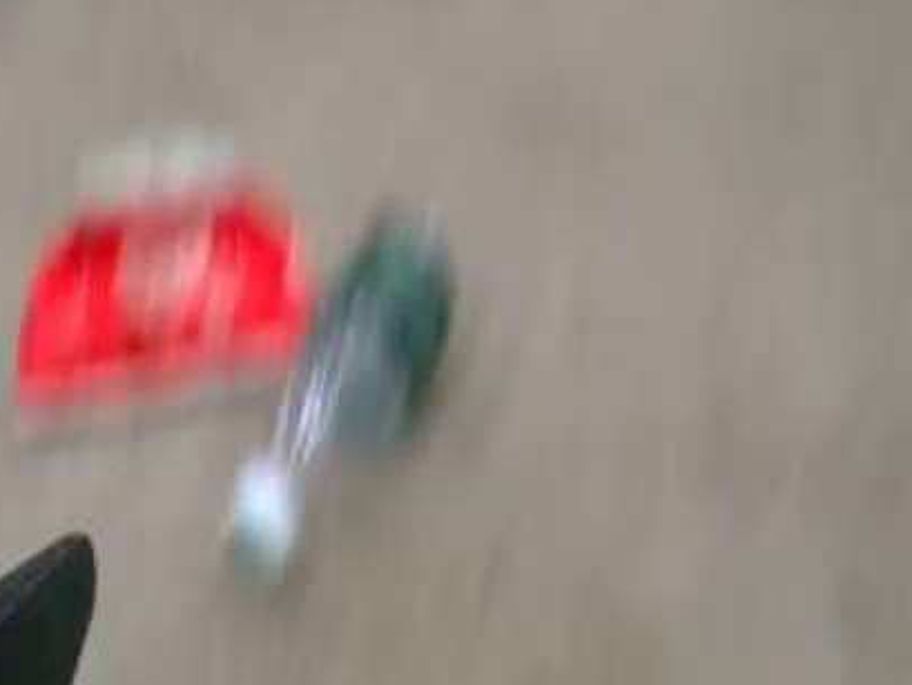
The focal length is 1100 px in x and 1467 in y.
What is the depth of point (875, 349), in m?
0.57
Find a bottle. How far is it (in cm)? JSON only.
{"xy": [371, 360], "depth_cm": 52.6}
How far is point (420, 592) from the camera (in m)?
0.49
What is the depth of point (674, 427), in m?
0.55
